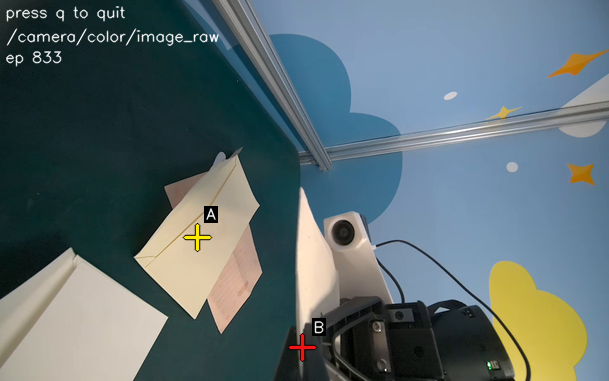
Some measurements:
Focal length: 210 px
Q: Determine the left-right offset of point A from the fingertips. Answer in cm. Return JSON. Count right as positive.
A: {"right_cm": -13.3}
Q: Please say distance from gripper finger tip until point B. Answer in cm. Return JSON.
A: {"answer_cm": 1.9}
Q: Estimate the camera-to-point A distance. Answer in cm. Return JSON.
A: {"answer_cm": 27.5}
